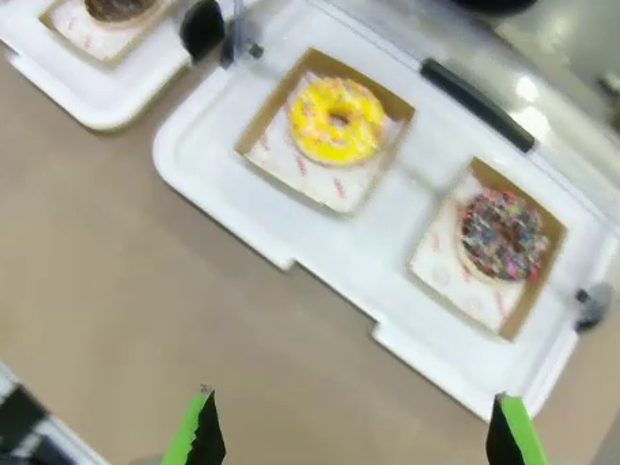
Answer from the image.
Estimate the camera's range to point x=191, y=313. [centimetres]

That's 45.4 centimetres.

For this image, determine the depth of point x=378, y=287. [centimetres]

It's roughly 46.8 centimetres from the lens.

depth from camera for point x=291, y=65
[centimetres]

Estimated at 51.2 centimetres.

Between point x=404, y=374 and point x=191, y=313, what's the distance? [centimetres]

The distance is about 21.4 centimetres.

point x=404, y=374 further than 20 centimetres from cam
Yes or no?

yes

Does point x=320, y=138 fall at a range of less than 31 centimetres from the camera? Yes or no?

no

